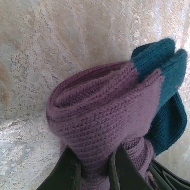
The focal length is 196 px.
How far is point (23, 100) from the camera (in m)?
0.105
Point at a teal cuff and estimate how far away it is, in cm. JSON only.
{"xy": [161, 69], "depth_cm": 7.5}
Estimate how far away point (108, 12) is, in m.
0.114
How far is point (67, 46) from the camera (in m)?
0.108
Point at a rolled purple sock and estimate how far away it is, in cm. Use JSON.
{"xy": [101, 108], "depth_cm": 6.4}
